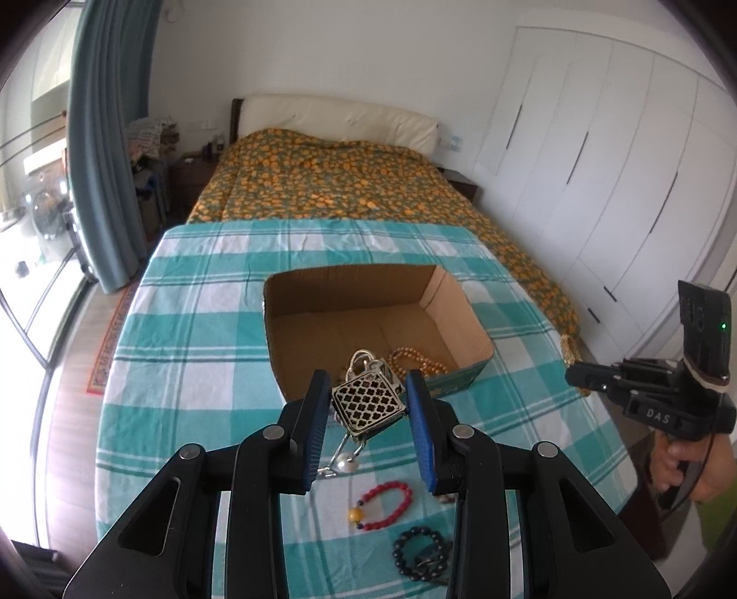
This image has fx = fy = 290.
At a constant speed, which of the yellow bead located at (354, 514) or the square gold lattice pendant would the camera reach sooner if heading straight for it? the square gold lattice pendant
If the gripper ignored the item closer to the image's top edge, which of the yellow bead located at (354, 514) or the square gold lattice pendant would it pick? the yellow bead
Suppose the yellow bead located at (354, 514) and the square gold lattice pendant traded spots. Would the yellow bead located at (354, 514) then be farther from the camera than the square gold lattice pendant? no
